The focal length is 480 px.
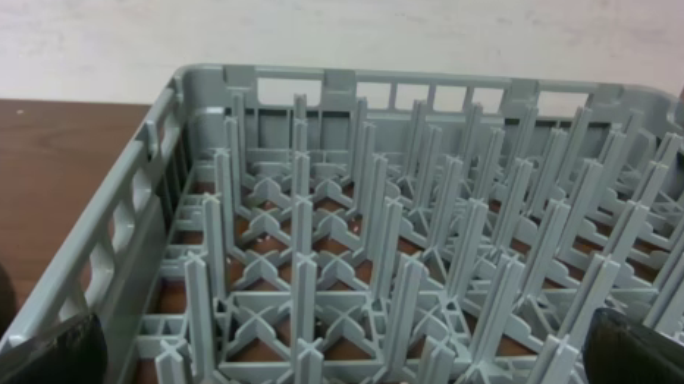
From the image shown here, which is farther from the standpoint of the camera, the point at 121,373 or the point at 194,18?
the point at 194,18

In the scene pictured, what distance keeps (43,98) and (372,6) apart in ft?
1.375

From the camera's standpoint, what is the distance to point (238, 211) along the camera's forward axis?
1.311 feet

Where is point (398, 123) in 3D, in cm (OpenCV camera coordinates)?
(5.7, -6.9, 48.1)

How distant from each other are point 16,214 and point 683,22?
2.520ft

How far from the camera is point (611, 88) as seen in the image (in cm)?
48.8

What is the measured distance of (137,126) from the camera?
54.2 cm

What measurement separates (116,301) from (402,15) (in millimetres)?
452

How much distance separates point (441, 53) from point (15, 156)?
0.484 metres

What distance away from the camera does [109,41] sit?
0.550 metres

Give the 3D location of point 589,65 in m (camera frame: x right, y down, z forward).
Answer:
(0.325, -0.167, 0.616)

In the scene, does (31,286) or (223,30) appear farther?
(223,30)

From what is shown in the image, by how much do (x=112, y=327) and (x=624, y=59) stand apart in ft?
2.162

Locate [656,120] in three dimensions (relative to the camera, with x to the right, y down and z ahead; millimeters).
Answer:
(323, -73, 481)

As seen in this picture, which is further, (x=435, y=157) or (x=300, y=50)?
(x=300, y=50)

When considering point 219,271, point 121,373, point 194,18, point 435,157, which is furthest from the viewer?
point 194,18

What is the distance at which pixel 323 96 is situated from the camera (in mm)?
461

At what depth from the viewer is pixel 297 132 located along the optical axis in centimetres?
40.5

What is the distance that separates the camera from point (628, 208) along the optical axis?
30.7cm

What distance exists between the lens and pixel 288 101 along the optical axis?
59.6 centimetres

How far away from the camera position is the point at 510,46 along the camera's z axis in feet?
1.949

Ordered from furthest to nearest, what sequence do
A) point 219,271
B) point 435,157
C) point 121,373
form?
point 435,157 > point 219,271 > point 121,373

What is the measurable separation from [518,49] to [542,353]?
48.2 cm
